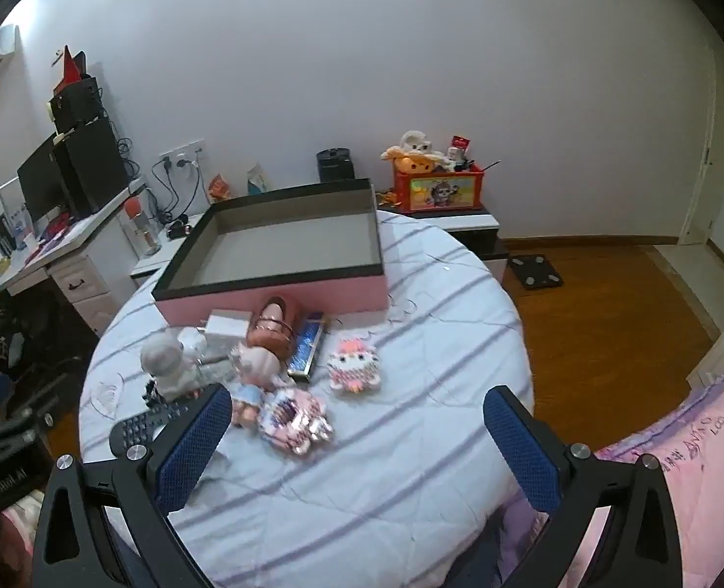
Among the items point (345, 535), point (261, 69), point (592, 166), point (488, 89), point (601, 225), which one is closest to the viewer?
point (345, 535)

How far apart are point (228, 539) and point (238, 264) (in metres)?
0.349

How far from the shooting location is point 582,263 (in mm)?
1427

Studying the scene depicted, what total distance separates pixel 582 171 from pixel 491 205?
2.088 feet

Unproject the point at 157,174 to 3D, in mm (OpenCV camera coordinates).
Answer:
(-938, -562, 1075)

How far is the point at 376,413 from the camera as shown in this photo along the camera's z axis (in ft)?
0.760

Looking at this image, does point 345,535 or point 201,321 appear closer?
point 345,535

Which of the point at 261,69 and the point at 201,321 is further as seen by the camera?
the point at 261,69

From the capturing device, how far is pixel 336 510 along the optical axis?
0.569 feet

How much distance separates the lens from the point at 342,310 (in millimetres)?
322

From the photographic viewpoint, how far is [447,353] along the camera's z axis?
268 mm

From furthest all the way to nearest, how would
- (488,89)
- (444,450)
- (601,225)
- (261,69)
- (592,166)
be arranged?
(601,225) → (592,166) → (488,89) → (261,69) → (444,450)

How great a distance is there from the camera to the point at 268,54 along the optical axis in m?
0.846

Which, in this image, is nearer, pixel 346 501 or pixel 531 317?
pixel 346 501

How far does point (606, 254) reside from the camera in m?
1.475

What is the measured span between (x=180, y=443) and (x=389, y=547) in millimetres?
170

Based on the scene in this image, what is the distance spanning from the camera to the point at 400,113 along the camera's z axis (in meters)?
1.067

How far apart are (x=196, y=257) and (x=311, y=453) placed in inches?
13.67

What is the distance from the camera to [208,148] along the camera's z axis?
3.498 feet

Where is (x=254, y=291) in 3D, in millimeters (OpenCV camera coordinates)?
(-113, -3, 304)

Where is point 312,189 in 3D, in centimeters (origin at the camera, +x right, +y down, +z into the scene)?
(-8.3, -17.5, 47.9)

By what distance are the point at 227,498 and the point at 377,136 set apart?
126.1 cm

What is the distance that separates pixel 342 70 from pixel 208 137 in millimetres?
615
